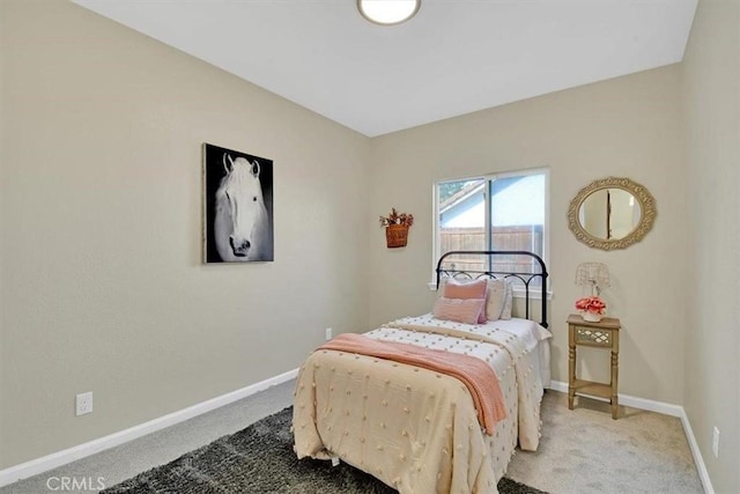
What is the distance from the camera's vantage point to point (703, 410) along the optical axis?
6.36ft

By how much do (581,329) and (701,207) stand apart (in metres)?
1.15

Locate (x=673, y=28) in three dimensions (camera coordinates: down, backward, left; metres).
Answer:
(-1.43, -2.26, -1.98)

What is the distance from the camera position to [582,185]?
3049 millimetres

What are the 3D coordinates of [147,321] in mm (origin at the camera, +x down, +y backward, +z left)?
(512, -2400, 1541)

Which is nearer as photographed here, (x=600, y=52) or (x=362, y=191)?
(x=600, y=52)

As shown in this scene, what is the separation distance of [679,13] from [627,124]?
872mm

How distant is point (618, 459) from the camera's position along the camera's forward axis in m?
2.07

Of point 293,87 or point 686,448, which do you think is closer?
point 686,448

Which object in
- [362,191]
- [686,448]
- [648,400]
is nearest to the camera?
[686,448]

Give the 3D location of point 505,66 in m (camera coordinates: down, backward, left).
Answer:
(-1.42, -2.74, -1.07)

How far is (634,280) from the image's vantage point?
2814 mm

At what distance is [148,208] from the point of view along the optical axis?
2.41 metres

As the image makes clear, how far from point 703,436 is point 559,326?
1.24 m

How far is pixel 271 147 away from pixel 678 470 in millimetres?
3691

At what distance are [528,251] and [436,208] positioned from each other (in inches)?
43.6

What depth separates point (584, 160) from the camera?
3.04 m

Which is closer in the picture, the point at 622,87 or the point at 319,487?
the point at 319,487

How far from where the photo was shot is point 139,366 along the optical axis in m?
2.35

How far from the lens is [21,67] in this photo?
1.89 metres

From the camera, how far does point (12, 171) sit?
1858mm

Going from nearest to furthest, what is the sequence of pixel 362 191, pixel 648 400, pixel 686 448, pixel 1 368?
pixel 1 368 → pixel 686 448 → pixel 648 400 → pixel 362 191

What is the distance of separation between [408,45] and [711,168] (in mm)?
1941
